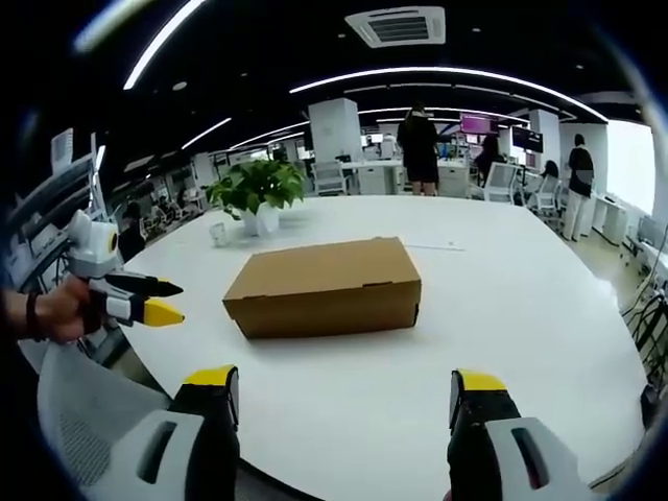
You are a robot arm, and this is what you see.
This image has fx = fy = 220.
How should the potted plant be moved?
Hold it by the pot, keeping it upright.
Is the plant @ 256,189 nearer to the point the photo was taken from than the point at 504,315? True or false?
False.
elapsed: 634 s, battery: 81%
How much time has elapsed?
634 s
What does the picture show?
A wide-angle view of a white table in a busy office, with a closed cardboard box and a potted plant on it, and yellow-tipped grippers around the near edge.
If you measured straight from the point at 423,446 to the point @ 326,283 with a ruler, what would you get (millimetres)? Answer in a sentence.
Measured in 3D, the distance from the point at 423,446 to the point @ 326,283 is 246 mm.
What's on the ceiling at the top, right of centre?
A square air-conditioning vent.
